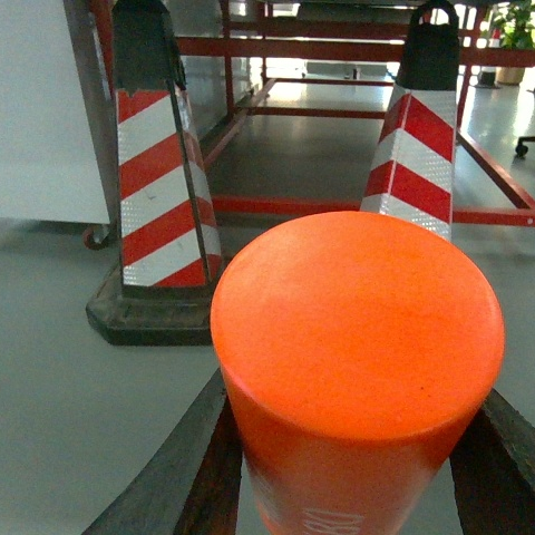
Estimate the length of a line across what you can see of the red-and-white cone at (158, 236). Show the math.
True size ≈ 60.3 cm
Edge pixels: (149, 343), (175, 44)
Size in pixels = √((175 − 149)² + (343 − 44)²) = 300 px
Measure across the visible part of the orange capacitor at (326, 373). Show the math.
True size ≈ 3.9 cm
Edge pixels: (223, 373), (497, 373)
Size in pixels = 497 − 223 = 274 px
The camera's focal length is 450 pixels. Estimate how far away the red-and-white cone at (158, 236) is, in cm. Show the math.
Distance from the camera = focal length × true size / size in pixels = 450 × 60.3 / 300 = 90.5 cm
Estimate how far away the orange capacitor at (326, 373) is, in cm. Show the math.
Distance from the camera = focal length × true size / size in pixels = 450 × 3.9 / 274 = 6.4 cm
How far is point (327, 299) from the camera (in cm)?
6.8
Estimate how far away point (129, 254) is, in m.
0.96
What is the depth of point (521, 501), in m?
0.07
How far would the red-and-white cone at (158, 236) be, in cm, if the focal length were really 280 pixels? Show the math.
Distance from the camera = focal length × true size / size in pixels = 280 × 60.3 / 300 = 56.3 cm
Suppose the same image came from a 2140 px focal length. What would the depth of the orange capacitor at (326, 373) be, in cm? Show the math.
Distance from the camera = focal length × true size / size in pixels = 2140 × 3.9 / 274 = 30.5 cm
